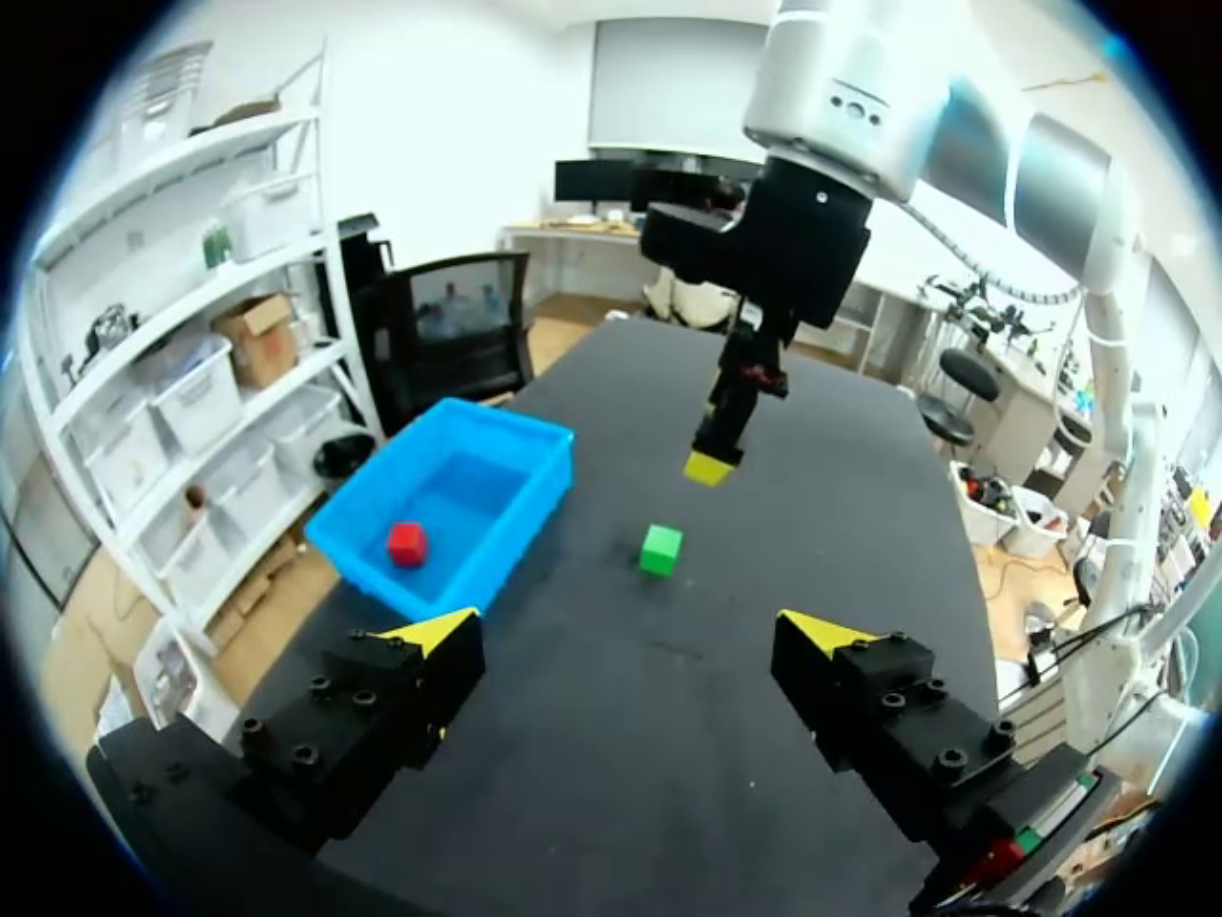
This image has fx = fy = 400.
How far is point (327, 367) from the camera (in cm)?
131.8
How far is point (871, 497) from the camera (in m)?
0.46
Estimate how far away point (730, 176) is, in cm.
246.8
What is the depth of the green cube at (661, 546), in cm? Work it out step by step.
Physical size ≈ 4.3 cm
Endpoints: (654, 574), (667, 528)
Size in pixels = √((667 − 654)² + (574 − 528)²) = 48 px
Distance from the camera = focal length × physical size / size in pixels = 400 × 4.3 / 48 = 35.8 cm
